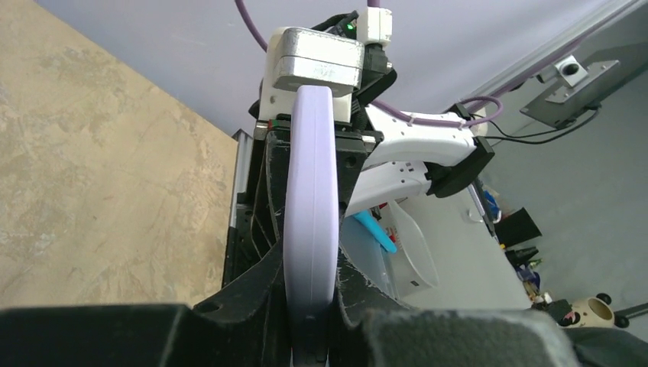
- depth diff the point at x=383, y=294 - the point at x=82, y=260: -28 cm
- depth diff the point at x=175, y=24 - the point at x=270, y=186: 38 cm
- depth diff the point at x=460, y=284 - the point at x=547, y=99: 160 cm
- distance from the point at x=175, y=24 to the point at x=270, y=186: 53 cm
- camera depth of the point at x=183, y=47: 61 cm
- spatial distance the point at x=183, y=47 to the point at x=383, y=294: 66 cm
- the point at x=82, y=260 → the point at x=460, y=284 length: 242 cm
